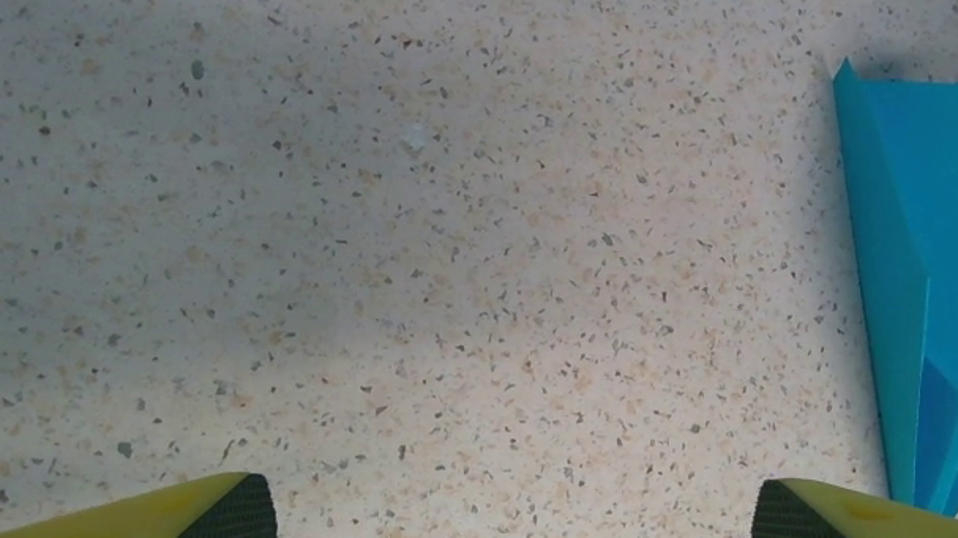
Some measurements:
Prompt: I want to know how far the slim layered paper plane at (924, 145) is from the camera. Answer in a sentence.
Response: The slim layered paper plane at (924, 145) appears at a camera distance of 24.3 centimetres.

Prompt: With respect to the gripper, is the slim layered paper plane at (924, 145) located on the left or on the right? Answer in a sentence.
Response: Measured against the claw, the slim layered paper plane at (924, 145) lies right.

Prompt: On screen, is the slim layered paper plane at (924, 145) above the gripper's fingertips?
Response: Yes.

